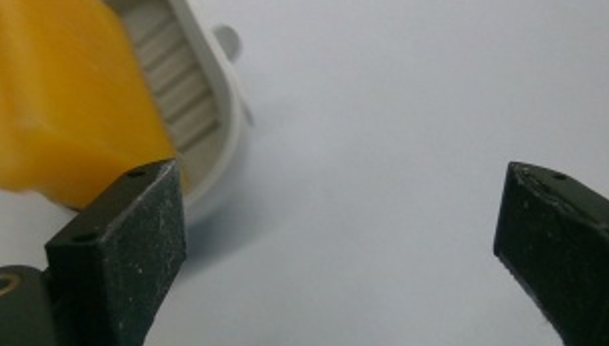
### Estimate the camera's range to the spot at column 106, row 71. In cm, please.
16.8 cm from the camera.

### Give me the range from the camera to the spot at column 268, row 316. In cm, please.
Roughly 19.1 cm.

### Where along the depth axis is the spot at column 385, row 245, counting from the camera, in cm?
Around 21.0 cm.

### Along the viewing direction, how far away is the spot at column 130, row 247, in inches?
Its depth is about 3.2 in.

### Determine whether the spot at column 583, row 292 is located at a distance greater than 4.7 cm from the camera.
yes

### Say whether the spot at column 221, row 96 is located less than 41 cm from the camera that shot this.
yes

